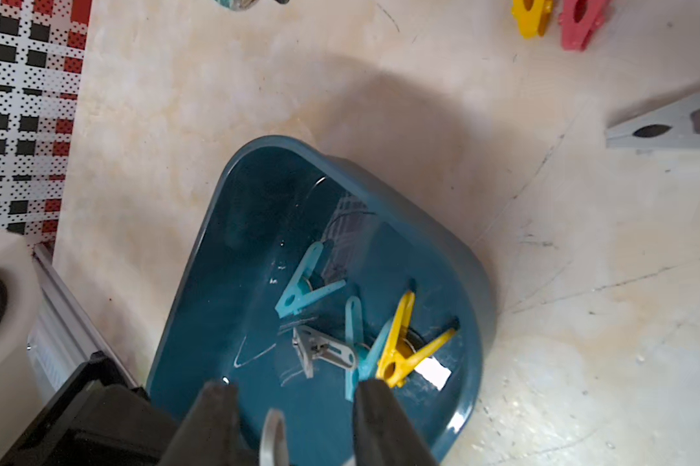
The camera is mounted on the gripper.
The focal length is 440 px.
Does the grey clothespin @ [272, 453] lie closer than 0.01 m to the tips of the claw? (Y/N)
N.
